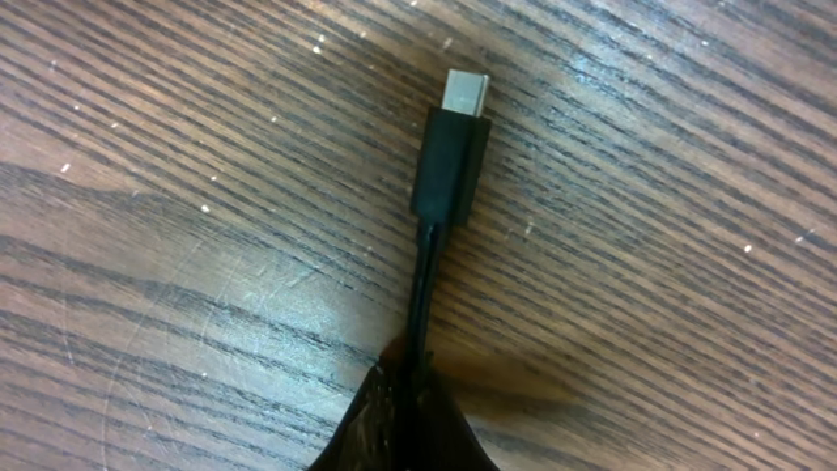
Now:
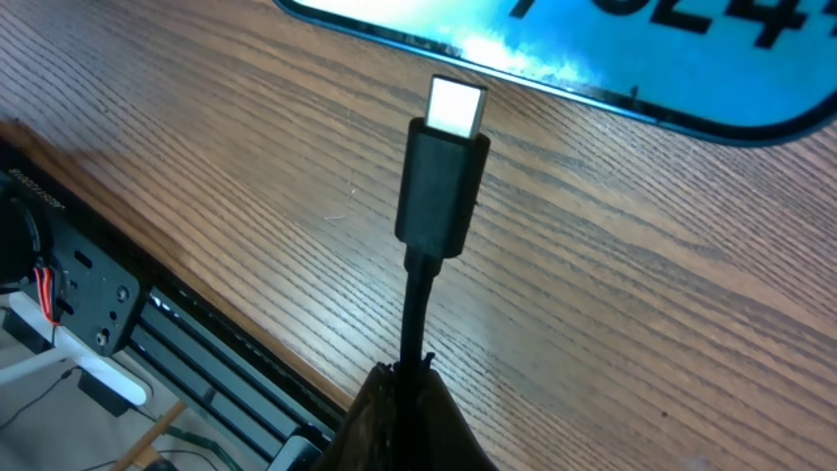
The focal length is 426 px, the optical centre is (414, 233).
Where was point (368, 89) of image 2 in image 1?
[90, 292]
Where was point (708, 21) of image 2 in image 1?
moved
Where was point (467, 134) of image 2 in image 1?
moved
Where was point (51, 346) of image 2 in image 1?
out of view
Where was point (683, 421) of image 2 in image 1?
out of view
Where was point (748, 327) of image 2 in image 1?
out of view
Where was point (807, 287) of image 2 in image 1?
out of view
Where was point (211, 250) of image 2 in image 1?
out of view
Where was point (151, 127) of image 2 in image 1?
out of view
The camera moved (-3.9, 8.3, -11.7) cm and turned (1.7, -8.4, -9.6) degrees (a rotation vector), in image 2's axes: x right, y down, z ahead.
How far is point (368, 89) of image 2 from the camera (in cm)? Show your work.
In image 1: (90, 292)
Lens distortion: small
Corrected for the turn = (90, 292) rotated by (-1.7, 8.4, 9.6) degrees = (173, 254)
Disparity in x = 173 - 368 = -195 px
Pixels from centre = 173 - 414 = -241 px
Depth = (focal length * move right - pixels from centre * move ahead) / disparity = (426 * (-3.9) - (-241) * (-11.7)) / (-195) = (-1661.4 - 2819.7) / (-195) = -4481.1 / (-195) = 23.0 cm
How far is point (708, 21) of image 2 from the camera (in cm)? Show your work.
In image 1: it moved, so can't triangulate
Depth by eye ~ 4.2 cm
